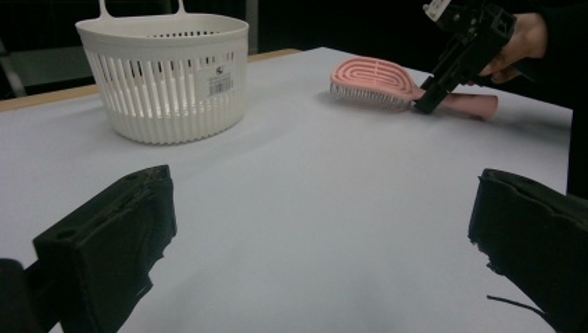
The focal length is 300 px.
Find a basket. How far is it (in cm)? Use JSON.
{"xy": [162, 77], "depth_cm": 25.6}
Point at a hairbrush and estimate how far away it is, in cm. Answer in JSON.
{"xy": [375, 78], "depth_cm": 42.6}
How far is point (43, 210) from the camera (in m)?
0.212
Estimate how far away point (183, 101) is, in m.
0.276
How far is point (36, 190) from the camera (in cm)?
22.9
